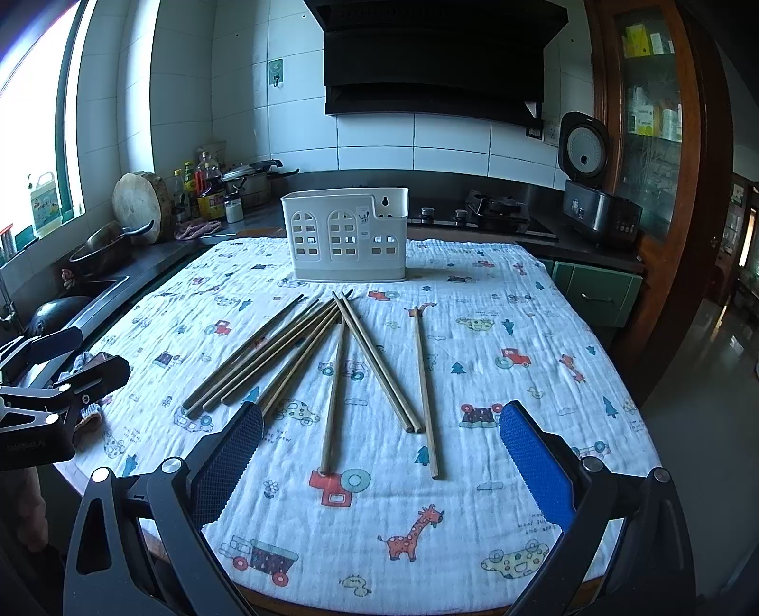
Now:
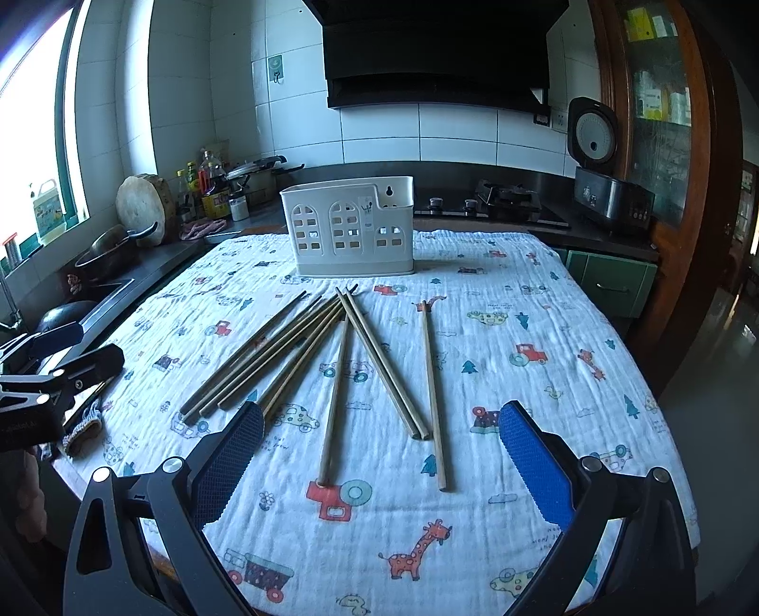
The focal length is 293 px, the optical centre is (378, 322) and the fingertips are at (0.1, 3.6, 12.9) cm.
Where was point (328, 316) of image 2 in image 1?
[325, 318]
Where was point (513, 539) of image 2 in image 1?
[500, 523]
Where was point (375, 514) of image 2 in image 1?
[373, 500]
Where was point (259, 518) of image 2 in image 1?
[264, 506]
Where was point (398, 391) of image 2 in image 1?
[393, 389]
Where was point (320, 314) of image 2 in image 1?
[318, 316]
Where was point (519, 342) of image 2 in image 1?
[504, 347]
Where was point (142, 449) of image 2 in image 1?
[144, 442]
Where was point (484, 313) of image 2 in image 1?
[471, 320]
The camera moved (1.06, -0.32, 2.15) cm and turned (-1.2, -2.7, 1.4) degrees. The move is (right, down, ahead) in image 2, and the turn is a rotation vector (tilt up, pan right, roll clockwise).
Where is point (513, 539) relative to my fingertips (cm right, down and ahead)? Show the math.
Match in image 1: (500, 523)
Lens distortion: too large to triangulate
Depth by eye: about 13.6 cm
Right of the camera: about 8.8 cm
Down from the camera: about 14.2 cm
Offset = (right, down, depth) - fingertips = (8.8, 14.2, 13.6) - (0.1, 3.6, 12.9) = (8.7, 10.6, 0.7) cm
Is that point where the fingertips would close? no
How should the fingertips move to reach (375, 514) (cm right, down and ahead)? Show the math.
Match in image 1: (373, 500)
Lens distortion: too large to triangulate
Depth by eye: about 16.4 cm
Right of the camera: about -0.2 cm
Down from the camera: about 12.7 cm
Offset = (right, down, depth) - fingertips = (-0.2, 12.7, 16.4) - (0.1, 3.6, 12.9) = (-0.3, 9.1, 3.5) cm
Is that point where the fingertips would close? no
